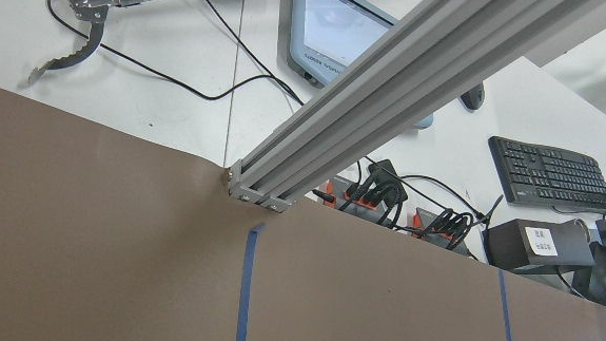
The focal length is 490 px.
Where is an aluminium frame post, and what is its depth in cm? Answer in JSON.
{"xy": [406, 81], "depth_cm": 32.3}
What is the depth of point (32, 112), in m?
0.405
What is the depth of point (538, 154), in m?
1.065
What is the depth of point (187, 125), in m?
0.616
